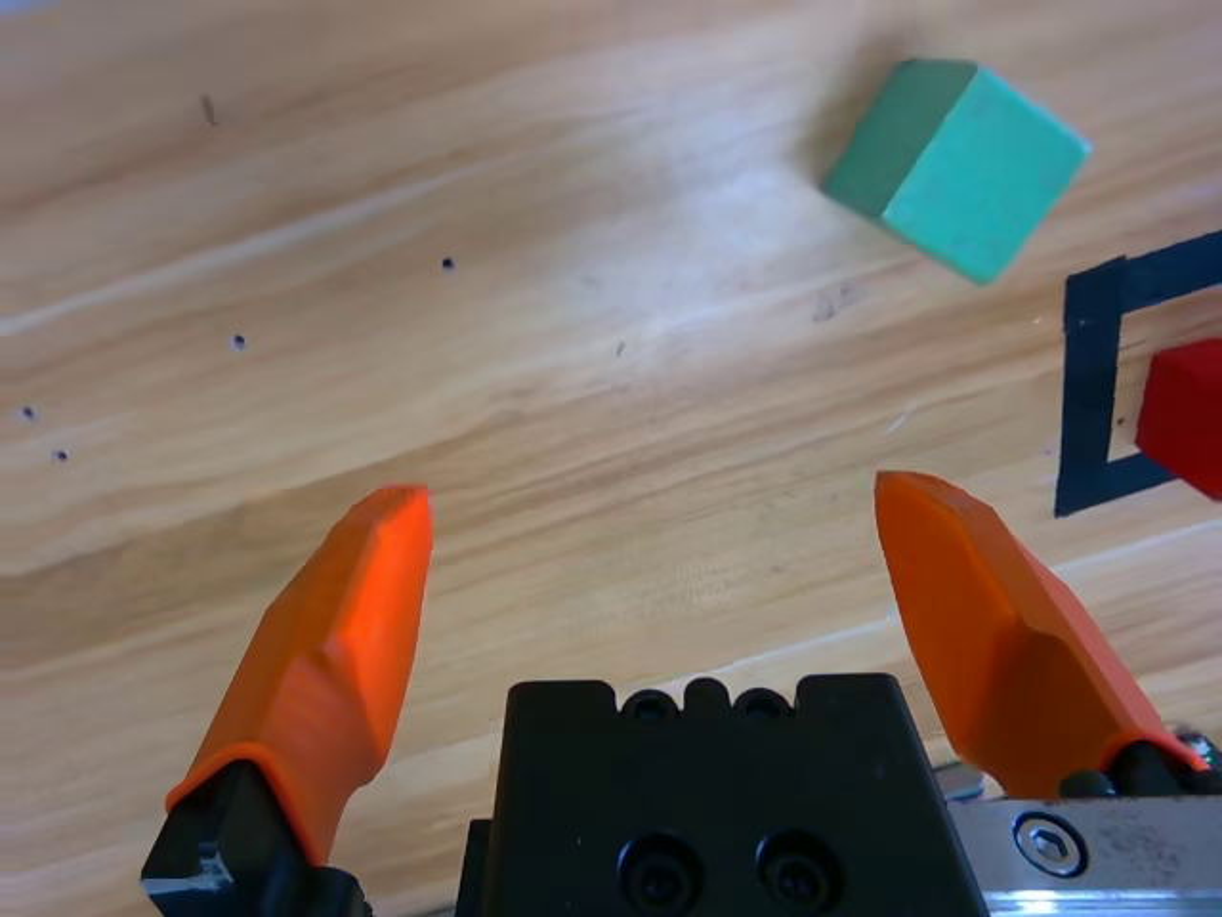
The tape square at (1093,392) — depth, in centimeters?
Roughly 27 cm from the viewpoint.

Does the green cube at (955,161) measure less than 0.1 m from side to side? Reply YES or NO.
YES

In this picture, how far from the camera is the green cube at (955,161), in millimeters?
The camera is 181 mm from the green cube at (955,161).

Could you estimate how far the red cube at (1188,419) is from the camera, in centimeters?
Around 26 cm.

